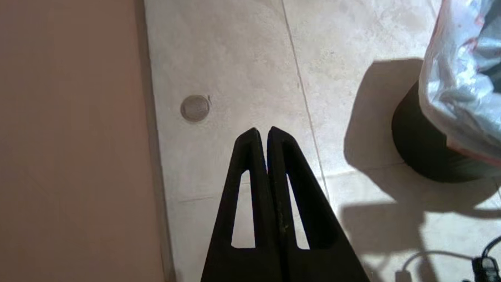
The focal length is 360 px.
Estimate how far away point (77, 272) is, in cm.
35.6
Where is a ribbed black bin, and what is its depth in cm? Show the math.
Pixel: (441, 164)
Endpoints: (396, 108), (472, 179)
Apparent size = √((472 - 396)² + (179 - 108)²) = 104 px
Real size ≈ 17.5 cm
Depth = focal length · real size / apparent size = 360 · 17.5 / 104 = 60.6 cm
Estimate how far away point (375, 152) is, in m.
0.684
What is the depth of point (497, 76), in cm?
53.3
